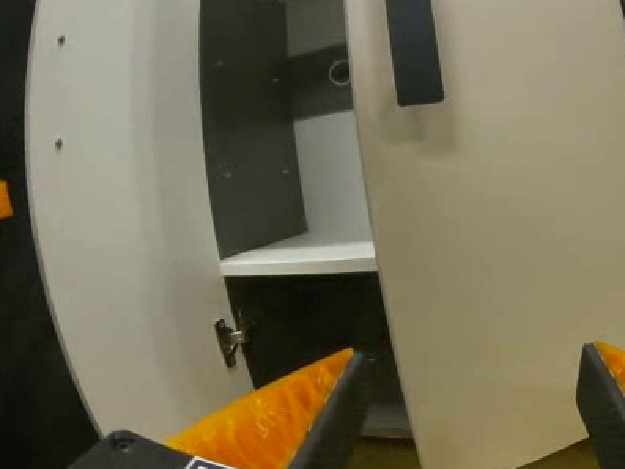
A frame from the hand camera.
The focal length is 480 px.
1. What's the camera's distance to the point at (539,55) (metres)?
0.28
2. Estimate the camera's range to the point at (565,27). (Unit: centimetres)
28
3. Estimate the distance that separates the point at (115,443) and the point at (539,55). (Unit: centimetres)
34
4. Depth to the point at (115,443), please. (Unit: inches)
4
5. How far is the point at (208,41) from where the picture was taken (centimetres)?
62
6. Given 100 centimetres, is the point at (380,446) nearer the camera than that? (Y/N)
Y
